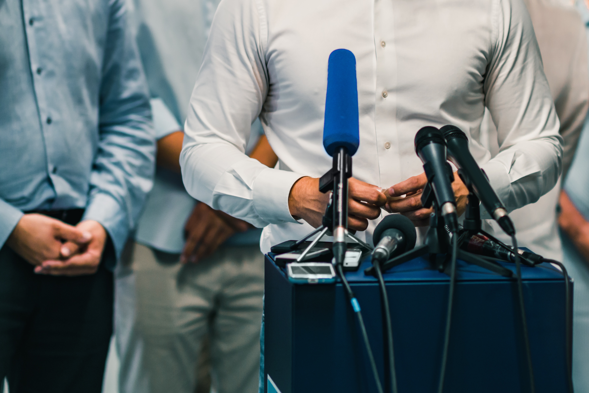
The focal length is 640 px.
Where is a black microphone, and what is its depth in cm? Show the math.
Pixel: (475, 175)
Opposite edges: (444, 126), (512, 234)
Apparent size = √((512 - 444)² + (234 - 126)²) = 128 px
Actual size ≈ 20.7 cm
Depth = focal length × actual size / apparent size = 640 × 20.7 / 128 = 103.5 cm
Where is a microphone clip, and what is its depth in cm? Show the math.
Pixel: (336, 170)
Opposite edges: (321, 191), (348, 154)
Apparent size = √((348 - 321)² + (191 - 154)²) = 46 px
Actual size ≈ 7.8 cm
Depth = focal length × actual size / apparent size = 640 × 7.8 / 46 = 108.5 cm
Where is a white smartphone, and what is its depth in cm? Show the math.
Pixel: (310, 273)
Opposite edges: (287, 271), (334, 273)
Apparent size = √((334 - 287)² + (273 - 271)²) = 47 px
Actual size ≈ 7.3 cm
Depth = focal length × actual size / apparent size = 640 × 7.3 / 47 = 99.4 cm
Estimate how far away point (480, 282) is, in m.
1.021
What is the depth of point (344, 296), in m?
0.994
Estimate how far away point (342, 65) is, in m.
1.201
